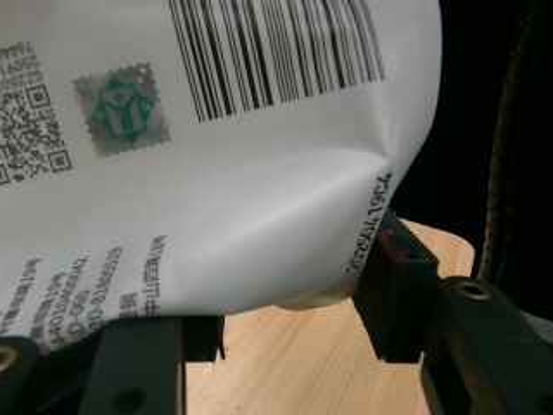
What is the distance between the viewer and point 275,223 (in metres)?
0.064

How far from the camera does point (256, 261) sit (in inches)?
2.52

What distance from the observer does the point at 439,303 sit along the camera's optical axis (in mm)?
72

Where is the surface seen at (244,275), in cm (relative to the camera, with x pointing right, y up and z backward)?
(-0.6, -1.2, -6.4)

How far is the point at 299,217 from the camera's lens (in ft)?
0.212

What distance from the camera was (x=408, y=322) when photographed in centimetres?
7.7

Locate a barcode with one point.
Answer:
[277, 52]

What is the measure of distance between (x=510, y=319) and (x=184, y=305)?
55 mm

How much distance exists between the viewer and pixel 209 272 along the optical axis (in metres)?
0.062

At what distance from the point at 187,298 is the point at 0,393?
0.028 metres

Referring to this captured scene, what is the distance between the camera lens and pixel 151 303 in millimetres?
61

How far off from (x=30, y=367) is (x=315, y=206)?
50 mm

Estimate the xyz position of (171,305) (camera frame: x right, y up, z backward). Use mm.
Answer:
(-17, -16, -61)

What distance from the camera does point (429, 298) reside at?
0.248 feet

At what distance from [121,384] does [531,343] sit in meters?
0.061
